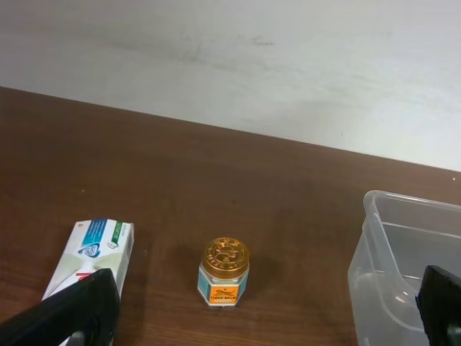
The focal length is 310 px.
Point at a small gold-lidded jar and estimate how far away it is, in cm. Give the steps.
Pixel: (225, 263)
Edges: (220, 306), (226, 238)
Apparent size = sqrt((226 - 220)^2 + (306 - 238)^2) = 68 px
Physical size: about 5.9 cm
Distance = focal length * physical size / apparent size = 310 * 5.9 / 68 = 26.9 cm
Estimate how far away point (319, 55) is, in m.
0.550
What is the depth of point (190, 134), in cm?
56.8
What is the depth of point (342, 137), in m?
0.624
